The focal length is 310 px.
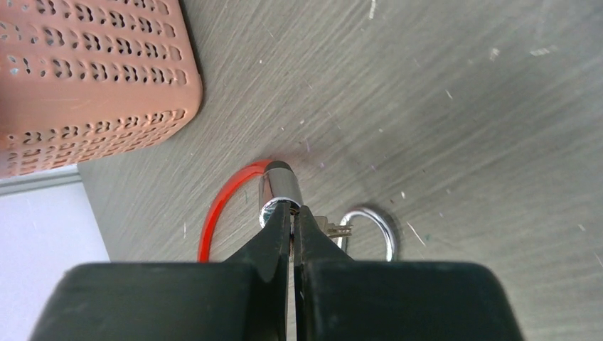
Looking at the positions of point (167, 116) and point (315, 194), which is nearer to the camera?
point (315, 194)

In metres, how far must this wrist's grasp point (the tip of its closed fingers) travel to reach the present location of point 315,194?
0.087

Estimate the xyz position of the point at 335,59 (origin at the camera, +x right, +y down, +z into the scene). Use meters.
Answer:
(0.024, -0.075, 0.200)

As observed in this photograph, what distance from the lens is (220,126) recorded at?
30.2cm

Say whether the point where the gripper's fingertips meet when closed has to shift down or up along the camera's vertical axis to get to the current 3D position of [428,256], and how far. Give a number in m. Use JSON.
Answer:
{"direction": "down", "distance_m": 0.031}

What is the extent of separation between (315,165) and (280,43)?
0.095 meters

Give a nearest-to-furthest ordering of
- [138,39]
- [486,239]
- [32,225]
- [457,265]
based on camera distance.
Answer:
[457,265], [486,239], [138,39], [32,225]

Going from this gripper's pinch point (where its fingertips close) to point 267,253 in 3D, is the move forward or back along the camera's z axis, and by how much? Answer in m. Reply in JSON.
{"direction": "back", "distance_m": 0.063}

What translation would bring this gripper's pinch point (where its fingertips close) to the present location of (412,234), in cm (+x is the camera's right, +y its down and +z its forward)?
(7.3, 1.9, 3.8)

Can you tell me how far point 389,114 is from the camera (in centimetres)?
18.2

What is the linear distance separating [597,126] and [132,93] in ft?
0.946

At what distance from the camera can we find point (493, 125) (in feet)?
0.485

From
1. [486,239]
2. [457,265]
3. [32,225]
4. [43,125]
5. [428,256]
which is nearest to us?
[457,265]

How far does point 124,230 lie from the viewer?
0.583 metres

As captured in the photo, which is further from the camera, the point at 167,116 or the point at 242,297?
the point at 167,116

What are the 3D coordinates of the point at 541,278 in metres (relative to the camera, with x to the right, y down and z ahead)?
(0.117, 0.050, 0.146)

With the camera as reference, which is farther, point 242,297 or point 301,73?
point 301,73

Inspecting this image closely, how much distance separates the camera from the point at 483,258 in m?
0.162

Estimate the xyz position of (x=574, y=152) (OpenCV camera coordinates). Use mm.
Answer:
(118, -9, 130)

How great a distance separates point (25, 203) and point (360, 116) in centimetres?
86.2

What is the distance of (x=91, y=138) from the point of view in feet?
0.820

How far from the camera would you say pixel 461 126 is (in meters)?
0.158

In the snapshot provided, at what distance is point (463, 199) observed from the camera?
0.536ft

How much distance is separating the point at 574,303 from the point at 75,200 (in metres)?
0.949

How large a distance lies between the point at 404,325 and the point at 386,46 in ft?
0.573

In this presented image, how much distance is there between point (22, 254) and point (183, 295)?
89.1 centimetres

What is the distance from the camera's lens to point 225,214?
0.326 meters
